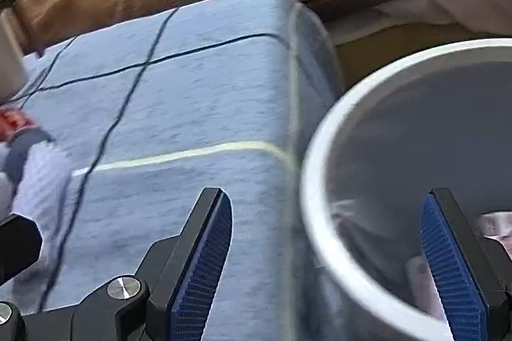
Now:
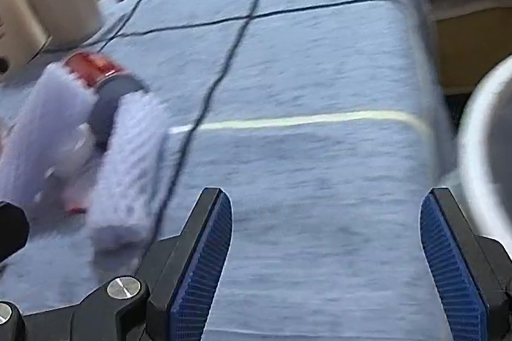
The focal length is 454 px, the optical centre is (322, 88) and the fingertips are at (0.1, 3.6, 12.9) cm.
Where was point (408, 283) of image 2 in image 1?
[249, 293]
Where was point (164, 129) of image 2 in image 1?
[67, 173]
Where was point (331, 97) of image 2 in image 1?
[201, 133]
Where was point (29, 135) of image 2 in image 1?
out of view
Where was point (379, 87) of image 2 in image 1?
[244, 120]
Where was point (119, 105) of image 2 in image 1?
[28, 155]
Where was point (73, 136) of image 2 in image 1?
out of view
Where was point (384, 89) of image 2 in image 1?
[248, 121]
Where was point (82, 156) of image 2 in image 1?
[2, 201]
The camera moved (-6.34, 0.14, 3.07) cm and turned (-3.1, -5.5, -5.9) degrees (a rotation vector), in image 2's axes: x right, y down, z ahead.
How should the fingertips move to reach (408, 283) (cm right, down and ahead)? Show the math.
In image 1: (249, 293)
Lens distortion: too large to triangulate
Depth by eye ≈ 18.3 cm
Right of the camera ≈ 3.7 cm
Down from the camera ≈ 8.5 cm
From the fingertips = (right, down, depth) - fingertips = (3.7, 8.5, 18.3) - (0.1, 3.6, 12.9) = (3.6, 4.9, 5.4) cm
Between the fingers? no
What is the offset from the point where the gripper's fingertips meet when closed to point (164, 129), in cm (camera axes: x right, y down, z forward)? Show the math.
In image 1: (67, 173)
Lens distortion: too large to triangulate
Depth by eye ≈ 28.8 cm
Right of the camera ≈ -10.5 cm
Down from the camera ≈ 2.7 cm
From the fingertips = (right, down, depth) - fingertips = (-10.5, 2.7, 28.8) - (0.1, 3.6, 12.9) = (-10.6, -0.9, 15.9) cm
Between the fingers? no
